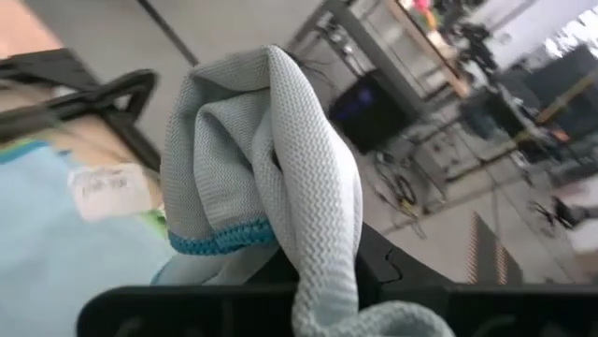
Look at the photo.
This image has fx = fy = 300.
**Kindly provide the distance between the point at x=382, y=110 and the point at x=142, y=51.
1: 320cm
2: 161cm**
2

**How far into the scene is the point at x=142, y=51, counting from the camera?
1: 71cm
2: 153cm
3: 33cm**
2

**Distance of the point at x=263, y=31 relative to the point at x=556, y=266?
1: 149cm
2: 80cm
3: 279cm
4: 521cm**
4

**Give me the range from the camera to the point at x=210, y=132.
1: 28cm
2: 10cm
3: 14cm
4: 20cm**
2

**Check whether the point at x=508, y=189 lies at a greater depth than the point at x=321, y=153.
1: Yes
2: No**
1

